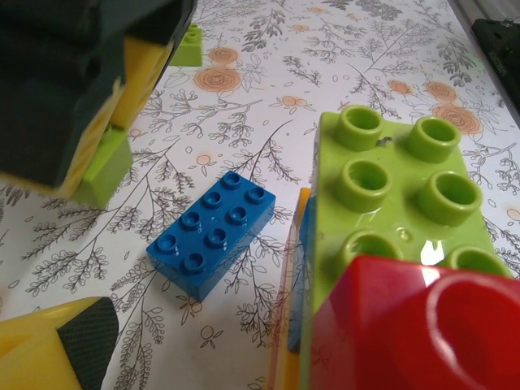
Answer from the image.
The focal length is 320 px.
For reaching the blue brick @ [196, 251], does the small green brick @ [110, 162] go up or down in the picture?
Down
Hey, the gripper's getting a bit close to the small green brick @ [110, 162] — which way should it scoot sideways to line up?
Left
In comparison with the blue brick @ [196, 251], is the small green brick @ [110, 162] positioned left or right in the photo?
Left
